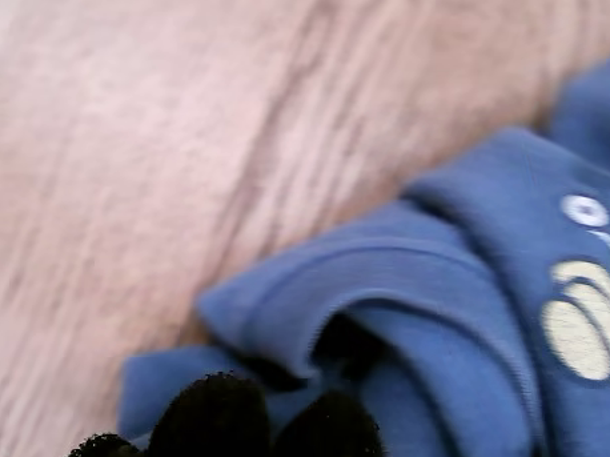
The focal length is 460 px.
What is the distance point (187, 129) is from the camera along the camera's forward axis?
0.142 meters

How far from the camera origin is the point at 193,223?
0.140 meters

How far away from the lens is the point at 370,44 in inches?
6.47

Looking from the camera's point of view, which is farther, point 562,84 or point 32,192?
point 562,84

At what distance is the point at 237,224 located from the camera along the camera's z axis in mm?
144

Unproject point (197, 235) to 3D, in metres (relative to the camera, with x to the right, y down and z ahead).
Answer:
(-0.033, 0.002, 0.140)

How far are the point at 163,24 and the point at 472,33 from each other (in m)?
0.109

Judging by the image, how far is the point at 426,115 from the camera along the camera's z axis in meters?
0.168

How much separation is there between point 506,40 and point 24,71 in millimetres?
164

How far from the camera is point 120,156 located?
13.6cm

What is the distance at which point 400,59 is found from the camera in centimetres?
16.7

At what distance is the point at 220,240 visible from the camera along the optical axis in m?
0.142

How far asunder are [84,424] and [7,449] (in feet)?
0.068

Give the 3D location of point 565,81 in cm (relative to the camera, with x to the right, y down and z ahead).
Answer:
(9.7, -5.5, 18.6)

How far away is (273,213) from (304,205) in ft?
0.035

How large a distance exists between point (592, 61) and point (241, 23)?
0.135 m

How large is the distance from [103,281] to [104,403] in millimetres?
35

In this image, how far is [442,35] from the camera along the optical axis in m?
0.173

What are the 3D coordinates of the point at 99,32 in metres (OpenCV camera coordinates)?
(-0.062, -0.059, 0.138)
